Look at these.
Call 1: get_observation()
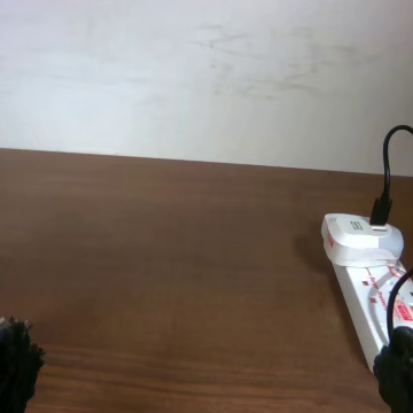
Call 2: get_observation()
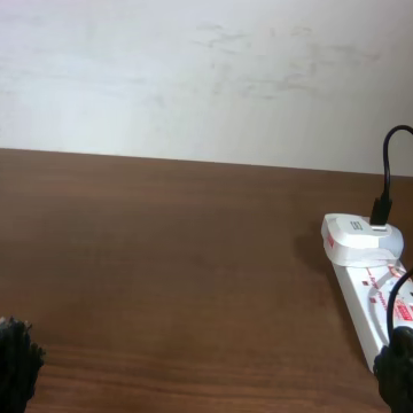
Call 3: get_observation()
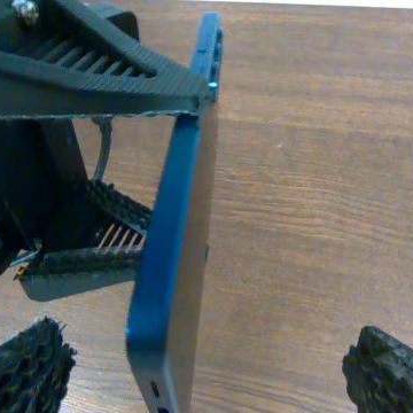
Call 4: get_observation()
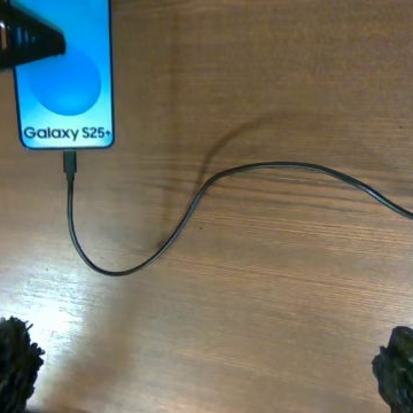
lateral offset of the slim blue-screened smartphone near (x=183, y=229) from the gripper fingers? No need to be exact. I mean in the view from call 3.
6 mm left.
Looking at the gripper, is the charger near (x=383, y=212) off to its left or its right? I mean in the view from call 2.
Right.
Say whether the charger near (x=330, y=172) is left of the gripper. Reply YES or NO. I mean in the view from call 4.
NO.
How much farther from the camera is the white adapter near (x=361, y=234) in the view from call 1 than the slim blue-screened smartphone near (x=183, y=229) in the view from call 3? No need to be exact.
272 mm.
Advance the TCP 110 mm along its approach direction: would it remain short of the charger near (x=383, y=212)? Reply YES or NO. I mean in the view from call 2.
YES.
